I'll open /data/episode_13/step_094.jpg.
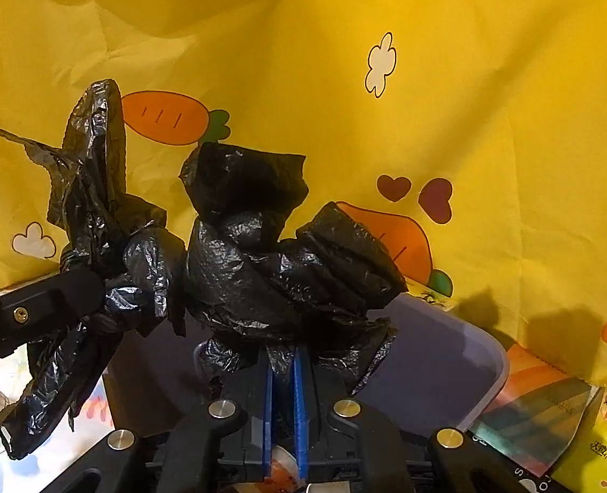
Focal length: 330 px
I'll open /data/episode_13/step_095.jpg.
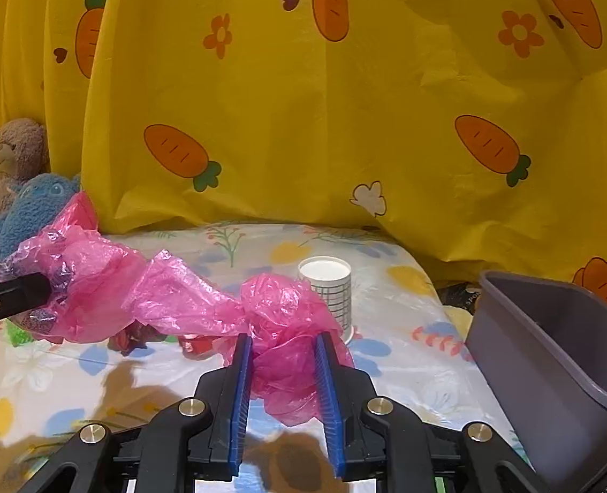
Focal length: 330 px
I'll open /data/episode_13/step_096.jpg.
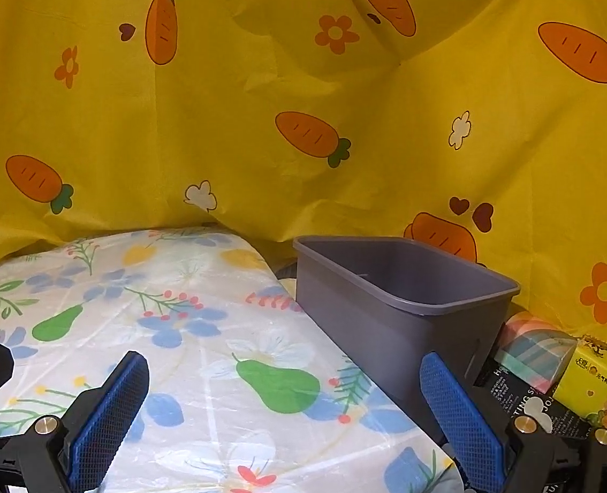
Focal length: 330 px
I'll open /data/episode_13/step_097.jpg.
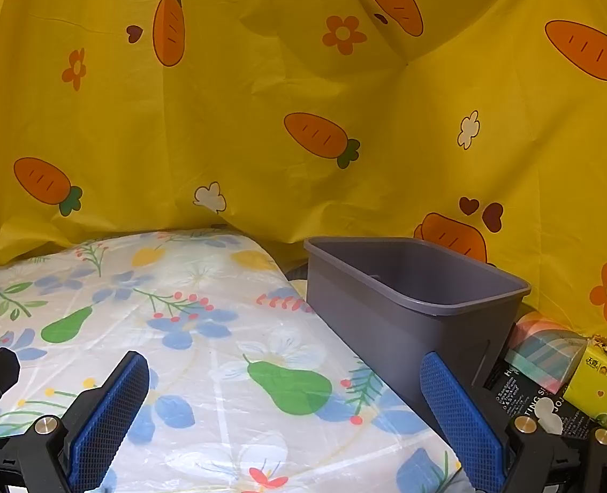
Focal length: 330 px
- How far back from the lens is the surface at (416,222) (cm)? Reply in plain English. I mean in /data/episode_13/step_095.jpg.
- The photo places the surface at (416,222) at a depth of 53.4 cm.
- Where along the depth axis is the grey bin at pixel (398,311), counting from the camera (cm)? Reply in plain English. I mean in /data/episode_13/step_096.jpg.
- Looking through the camera, the grey bin at pixel (398,311) is about 26.3 cm away.
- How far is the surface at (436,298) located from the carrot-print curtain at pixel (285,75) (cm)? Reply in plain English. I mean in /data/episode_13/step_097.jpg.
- Straight-line distance, the surface at (436,298) to the carrot-print curtain at pixel (285,75): 48.9 cm.
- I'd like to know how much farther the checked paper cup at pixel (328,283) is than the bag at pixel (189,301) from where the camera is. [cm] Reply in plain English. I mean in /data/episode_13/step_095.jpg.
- Taking the bag at pixel (189,301) as the reference, the checked paper cup at pixel (328,283) is farther away by 15.4 cm.
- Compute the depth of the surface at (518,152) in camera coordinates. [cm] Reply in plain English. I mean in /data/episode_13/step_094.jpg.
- The estimated depth of the surface at (518,152) from the camera is 23.5 cm.
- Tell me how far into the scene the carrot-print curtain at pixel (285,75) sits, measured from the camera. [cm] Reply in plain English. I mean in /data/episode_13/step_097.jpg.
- The camera is separated from the carrot-print curtain at pixel (285,75) by 58.5 cm.
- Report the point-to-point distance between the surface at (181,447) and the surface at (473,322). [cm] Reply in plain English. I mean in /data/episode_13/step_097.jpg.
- As the crow flies, the surface at (181,447) to the surface at (473,322) is 27.7 cm.
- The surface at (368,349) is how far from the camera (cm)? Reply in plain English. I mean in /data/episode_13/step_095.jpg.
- The surface at (368,349) has a depth from the camera of 31.8 cm.
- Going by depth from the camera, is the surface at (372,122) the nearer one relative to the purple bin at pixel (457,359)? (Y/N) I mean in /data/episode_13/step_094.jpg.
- N.
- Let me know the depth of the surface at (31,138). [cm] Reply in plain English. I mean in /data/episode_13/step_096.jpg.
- By my estimate, the surface at (31,138) is 44.5 cm from the camera.
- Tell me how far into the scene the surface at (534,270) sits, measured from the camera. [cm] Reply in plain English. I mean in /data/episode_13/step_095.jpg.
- The photo places the surface at (534,270) at a depth of 53.8 cm.
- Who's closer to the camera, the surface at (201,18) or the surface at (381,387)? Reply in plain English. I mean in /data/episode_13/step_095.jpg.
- Between the surface at (201,18) and the surface at (381,387), the one more in the foreground is the surface at (381,387).
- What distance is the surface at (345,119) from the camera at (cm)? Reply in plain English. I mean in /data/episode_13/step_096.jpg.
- The z-distance from the camera to the surface at (345,119) is 64.0 cm.
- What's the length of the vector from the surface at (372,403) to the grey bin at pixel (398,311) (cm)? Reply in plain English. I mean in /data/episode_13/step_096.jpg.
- The estimated distance from the grey bin at pixel (398,311) to the surface at (372,403) is 8.4 cm.
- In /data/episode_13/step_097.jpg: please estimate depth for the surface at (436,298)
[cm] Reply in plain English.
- The distance between the lens and the surface at (436,298) is 48.6 cm.
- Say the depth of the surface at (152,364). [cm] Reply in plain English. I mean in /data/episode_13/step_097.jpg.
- The photo places the surface at (152,364) at a depth of 28.8 cm.
